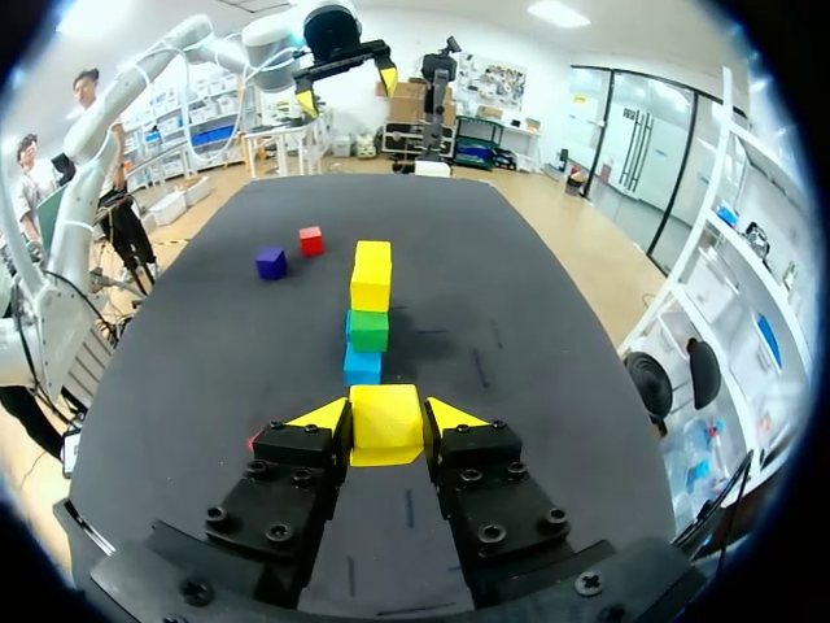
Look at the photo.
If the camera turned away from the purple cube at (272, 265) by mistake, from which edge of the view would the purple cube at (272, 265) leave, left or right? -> left
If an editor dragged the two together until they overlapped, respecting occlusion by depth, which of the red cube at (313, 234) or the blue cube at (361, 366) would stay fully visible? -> the blue cube
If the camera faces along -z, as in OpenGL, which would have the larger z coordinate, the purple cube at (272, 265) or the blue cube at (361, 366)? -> the blue cube
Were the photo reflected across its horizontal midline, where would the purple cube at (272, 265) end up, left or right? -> left
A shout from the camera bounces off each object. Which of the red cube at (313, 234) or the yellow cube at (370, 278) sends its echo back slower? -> the red cube
